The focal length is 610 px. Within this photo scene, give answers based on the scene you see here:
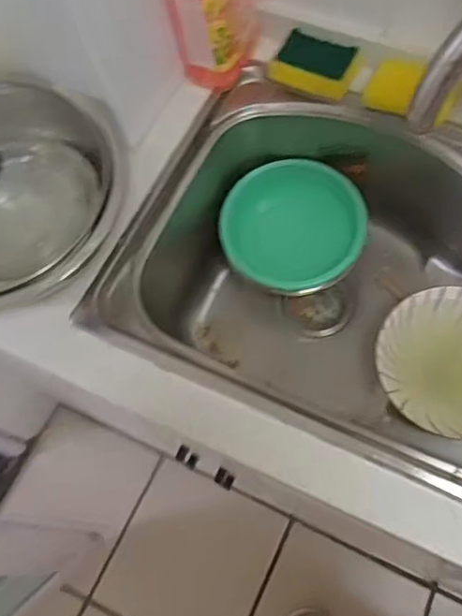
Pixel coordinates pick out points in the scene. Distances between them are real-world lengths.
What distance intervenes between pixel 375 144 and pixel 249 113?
20.9 cm

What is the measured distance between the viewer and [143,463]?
1359 mm

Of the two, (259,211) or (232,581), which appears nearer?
(259,211)

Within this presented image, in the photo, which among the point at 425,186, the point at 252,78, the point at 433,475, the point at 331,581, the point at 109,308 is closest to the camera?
the point at 433,475

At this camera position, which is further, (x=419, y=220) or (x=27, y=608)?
(x=27, y=608)

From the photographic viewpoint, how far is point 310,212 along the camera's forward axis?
2.831ft

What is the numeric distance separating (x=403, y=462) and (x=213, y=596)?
2.710 feet

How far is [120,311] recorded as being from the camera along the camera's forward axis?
0.685 metres

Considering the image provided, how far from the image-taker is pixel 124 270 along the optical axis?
709 millimetres

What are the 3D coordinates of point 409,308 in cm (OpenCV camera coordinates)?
(23.8, 0.0, 79.6)

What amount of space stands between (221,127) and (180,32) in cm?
12.5

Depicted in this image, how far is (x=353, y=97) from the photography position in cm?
74.6

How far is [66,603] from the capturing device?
1.281 metres

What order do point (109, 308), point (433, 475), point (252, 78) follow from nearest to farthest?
point (433, 475), point (109, 308), point (252, 78)

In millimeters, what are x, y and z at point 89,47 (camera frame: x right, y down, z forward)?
(-142, -263, 602)

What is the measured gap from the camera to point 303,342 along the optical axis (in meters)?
0.908

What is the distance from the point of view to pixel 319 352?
0.907 metres

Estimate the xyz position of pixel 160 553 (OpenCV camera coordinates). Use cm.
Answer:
(-13.9, 49.5, 130.2)

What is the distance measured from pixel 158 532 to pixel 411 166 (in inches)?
35.59

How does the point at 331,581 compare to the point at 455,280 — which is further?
the point at 331,581

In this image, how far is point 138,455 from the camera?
137.0 centimetres

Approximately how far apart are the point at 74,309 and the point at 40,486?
2.707ft

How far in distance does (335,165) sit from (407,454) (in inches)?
16.76
